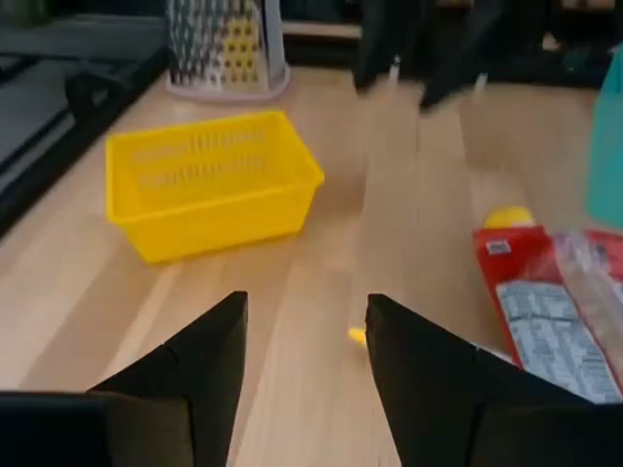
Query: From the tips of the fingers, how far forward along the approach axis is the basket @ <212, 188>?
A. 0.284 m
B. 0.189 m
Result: A. 0.284 m
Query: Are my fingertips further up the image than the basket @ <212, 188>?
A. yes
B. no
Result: B. no
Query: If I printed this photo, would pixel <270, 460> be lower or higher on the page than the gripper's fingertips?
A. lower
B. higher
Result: A. lower
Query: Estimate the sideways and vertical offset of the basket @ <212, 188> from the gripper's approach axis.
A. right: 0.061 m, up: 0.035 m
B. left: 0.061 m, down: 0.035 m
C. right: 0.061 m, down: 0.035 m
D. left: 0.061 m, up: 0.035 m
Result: B. left: 0.061 m, down: 0.035 m
